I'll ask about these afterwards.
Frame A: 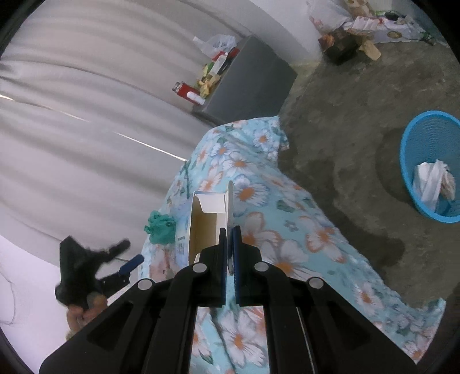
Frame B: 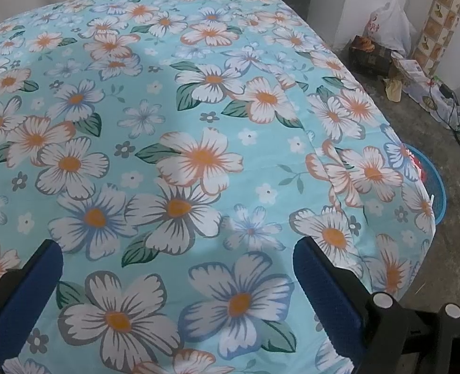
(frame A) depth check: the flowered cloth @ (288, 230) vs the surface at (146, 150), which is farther surface at (146, 150)
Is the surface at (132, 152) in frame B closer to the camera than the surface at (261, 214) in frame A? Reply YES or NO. NO.
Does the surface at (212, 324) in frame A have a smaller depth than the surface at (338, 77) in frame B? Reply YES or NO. YES.
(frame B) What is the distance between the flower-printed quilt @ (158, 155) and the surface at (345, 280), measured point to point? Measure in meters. 0.186
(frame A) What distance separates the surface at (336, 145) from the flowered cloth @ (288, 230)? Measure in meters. 0.611
